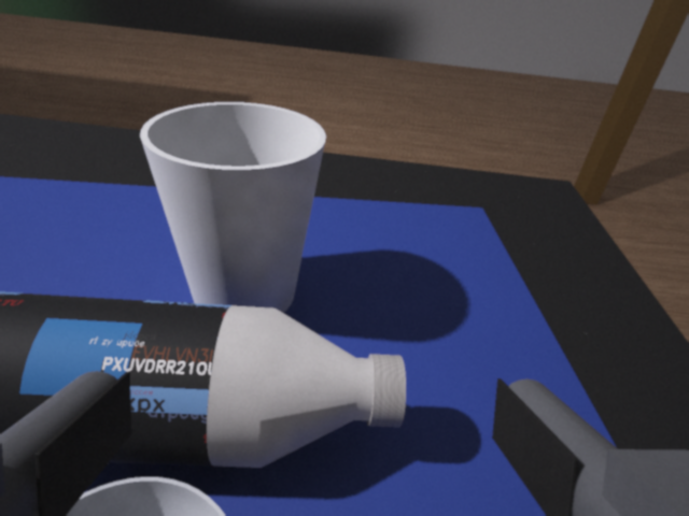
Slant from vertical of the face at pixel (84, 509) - 5 deg
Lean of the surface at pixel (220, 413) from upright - 34 deg
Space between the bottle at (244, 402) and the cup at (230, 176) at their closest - 28 mm
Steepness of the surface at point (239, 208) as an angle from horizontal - 83 deg
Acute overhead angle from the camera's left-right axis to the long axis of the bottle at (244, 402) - 1 deg
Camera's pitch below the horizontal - 36 deg
